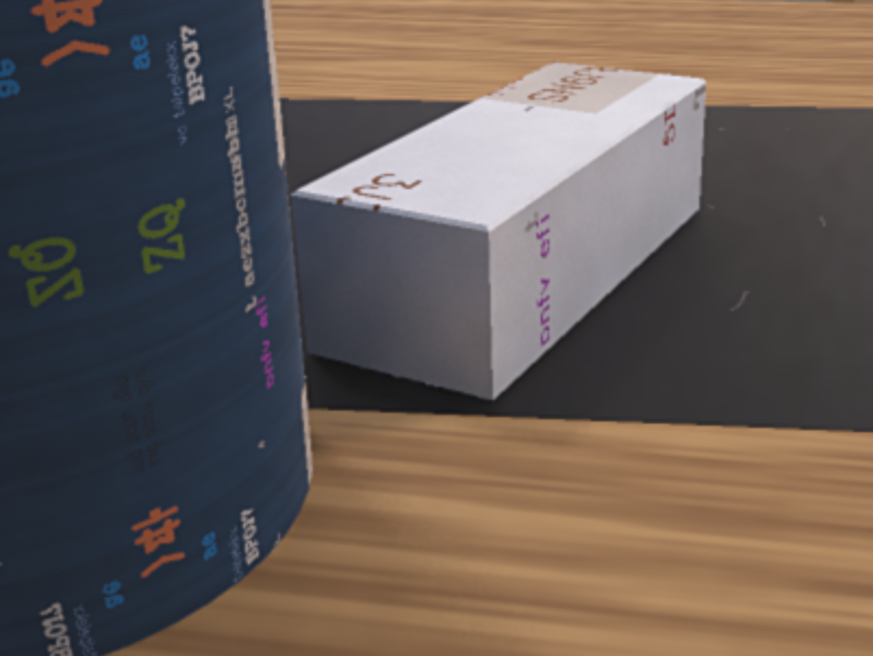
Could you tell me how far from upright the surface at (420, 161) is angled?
90°.
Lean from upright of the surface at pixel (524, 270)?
0°.
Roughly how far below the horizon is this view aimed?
26°.
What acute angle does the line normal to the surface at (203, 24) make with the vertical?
90°.
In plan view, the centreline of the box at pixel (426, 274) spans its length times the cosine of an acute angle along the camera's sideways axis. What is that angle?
59°.
